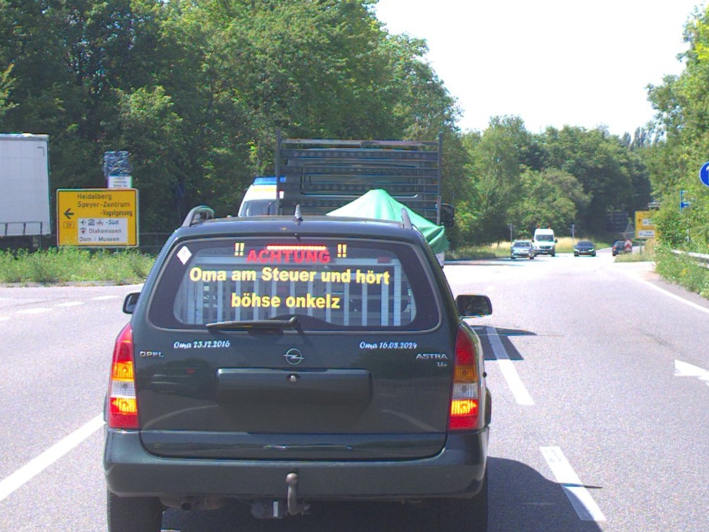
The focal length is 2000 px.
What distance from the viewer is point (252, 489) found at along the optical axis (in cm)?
796

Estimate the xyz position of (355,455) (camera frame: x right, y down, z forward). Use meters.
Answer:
(0.00, 0.75, 7.97)

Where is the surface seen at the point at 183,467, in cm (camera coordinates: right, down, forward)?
(-68, 80, 798)

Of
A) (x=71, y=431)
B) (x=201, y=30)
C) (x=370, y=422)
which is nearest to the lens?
(x=370, y=422)

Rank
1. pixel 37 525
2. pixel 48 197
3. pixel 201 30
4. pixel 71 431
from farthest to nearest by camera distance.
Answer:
pixel 201 30
pixel 48 197
pixel 71 431
pixel 37 525

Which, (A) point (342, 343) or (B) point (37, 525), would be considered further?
(B) point (37, 525)

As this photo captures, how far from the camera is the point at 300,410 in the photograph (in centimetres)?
800

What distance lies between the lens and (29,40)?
76340mm

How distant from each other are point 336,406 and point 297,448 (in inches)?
9.0

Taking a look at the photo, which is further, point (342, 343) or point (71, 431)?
point (71, 431)

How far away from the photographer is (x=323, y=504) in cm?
790

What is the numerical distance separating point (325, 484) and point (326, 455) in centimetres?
11

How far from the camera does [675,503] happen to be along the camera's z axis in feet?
33.7

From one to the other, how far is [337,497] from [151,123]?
230ft

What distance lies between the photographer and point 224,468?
7939mm

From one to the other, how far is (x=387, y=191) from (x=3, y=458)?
38.4 feet

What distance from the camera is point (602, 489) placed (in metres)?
10.9

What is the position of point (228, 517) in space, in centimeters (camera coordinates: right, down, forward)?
(-52, 103, 830)

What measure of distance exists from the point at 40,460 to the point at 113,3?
68084mm

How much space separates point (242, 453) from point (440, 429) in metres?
0.79

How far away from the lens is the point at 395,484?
7944 mm

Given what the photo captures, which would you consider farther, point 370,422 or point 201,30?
point 201,30

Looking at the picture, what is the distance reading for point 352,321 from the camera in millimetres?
8686
